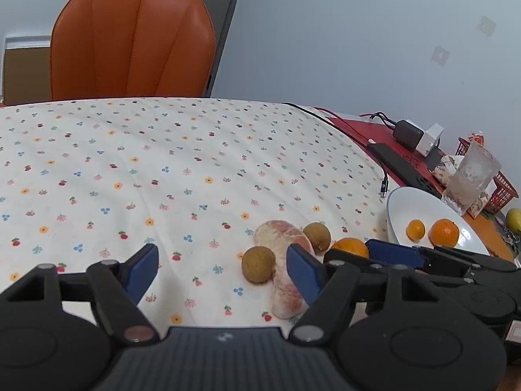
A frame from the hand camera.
Q1. An instruction says 'move ___ from the charger to reach the brown round fruit at (258, 265)' in the camera's view. Which word would make it wrong, left or right?
A1. right

Q2. If the robot was trying to centre the charger, did its aim overshoot to the right?
A2. no

Q3. If a loop walks image rows from top to bottom, which of the brown round fruit at (258, 265) or the charger does it hit last?
A3. the brown round fruit

Q4. Towing the charger and the brown round fruit at (258, 265) away from the lens together, is the charger the trailing one?
A4. no

Q5. If objects were handed over in order from the top of the image to the bottom, which of the charger or the brown round fruit at (258, 265) would be handed over last?
A5. the brown round fruit

Q6. Suppose one were moved onto the camera's line of sight to the other, both keeping their distances. Which of the brown round fruit at (258, 265) or the charger would be blocked?
A6. the charger

